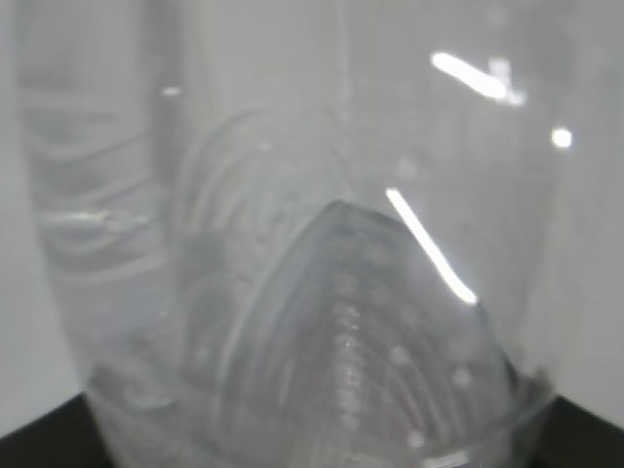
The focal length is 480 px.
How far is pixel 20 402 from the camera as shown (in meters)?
0.30

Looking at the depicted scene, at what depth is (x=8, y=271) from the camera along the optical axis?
11.29 inches

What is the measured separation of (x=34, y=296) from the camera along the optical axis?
1.013 feet

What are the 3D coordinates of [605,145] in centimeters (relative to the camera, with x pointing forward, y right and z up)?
(36.6, 22.2, 5.4)

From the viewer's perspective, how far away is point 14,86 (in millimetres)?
289

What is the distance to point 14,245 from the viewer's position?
28.9 cm

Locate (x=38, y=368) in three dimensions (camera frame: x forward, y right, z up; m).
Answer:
(0.317, -0.181, -0.100)

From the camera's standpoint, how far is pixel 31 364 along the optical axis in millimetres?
311

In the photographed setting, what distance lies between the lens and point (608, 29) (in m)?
0.39

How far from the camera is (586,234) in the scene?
366 mm

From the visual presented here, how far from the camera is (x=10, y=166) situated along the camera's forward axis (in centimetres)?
28.7

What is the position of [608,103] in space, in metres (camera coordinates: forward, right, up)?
(0.374, 0.228, 0.087)
